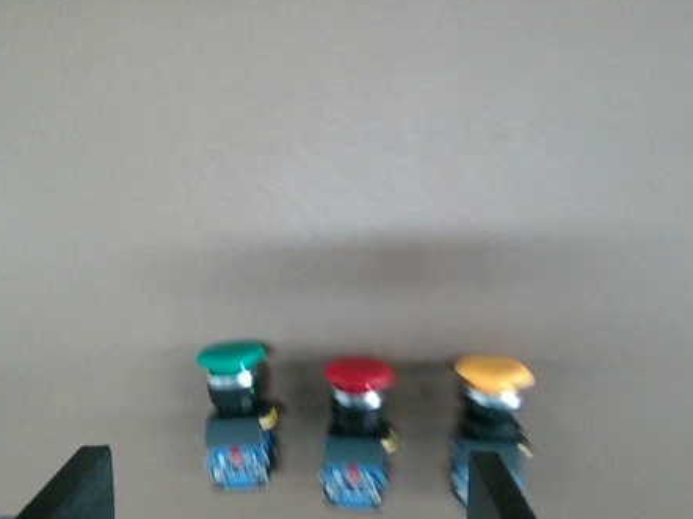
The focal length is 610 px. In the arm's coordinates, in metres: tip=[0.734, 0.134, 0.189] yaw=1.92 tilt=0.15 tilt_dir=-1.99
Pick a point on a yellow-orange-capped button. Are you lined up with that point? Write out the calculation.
Yellow-orange-capped button: pixel (491, 375)
Where the gripper would land: (351, 343)
Error right in the image ≈ 0.078 m
Error up in the image ≈ -0.014 m
Image right, in the arm's axes = (cos(yaw), sin(yaw)) = (cos(1.92), sin(1.92)) = (-0.342, 0.940)
Image up, in the arm's axes = (-sin(yaw), cos(yaw)) = (-0.940, -0.342)
Move = error right × image right + error up × image up = 0.078 × (-0.342, 0.940) + (-0.014) × (-0.940, -0.342) = (-0.014, 0.078) m
New position = tip + move = (0.734, 0.134) + (-0.014, 0.078) = (0.720, 0.212) m
Distance to move = √((-0.014)² + 0.078²) = 0.079 m
Lined up (within 0.02 m)? 0.079 ≥ 0.02, so no
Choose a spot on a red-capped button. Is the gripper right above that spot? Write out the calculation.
Red-capped button: pixel (355, 375)
Where the gripper would land: (351, 343)
Error right in the image ≈ 0.004 m
Error up in the image ≈ -0.014 m
Image right, in the arm's axes = (cos(yaw), sin(yaw)) = (cos(1.92), sin(1.92)) = (-0.342, 0.940)
Image up, in the arm's axes = (-sin(yaw), cos(yaw)) = (-0.940, -0.342)
Move = error right × image right + error up × image up = 0.004 × (-0.342, 0.940) + (-0.014) × (-0.940, -0.342) = (0.012, 0.009) m
New position = tip + move = (0.734, 0.134) + (0.012, 0.009) = (0.746, 0.143) m
Distance to move = √(0.012² + 0.009²) = 0.015 m
Lined up (within 0.02 m)? 0.015 < 0.02, so yes
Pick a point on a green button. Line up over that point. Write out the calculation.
Green button: pixel (223, 359)
Where the gripper would land: (351, 343)
Error right in the image ≈ -0.069 m
Error up in the image ≈ -0.005 m
Image right, in the arm's axes = (cos(yaw), sin(yaw)) = (cos(1.92), sin(1.92)) = (-0.342, 0.940)
Image up, in the arm's axes = (-sin(yaw), cos(yaw)) = (-0.940, -0.342)
Move = error right × image right + error up × image up = -0.069 × (-0.342, 0.940) + (-0.005) × (-0.940, -0.342) = (0.028, -0.063) m
New position = tip + move = (0.734, 0.134) + (0.028, -0.063) = (0.762, 0.071) m
Distance to move = √(0.028² + (-0.063)²) = 0.069 m
Already lined up (within 0.02 m)? 0.069 ≥ 0.02, so no
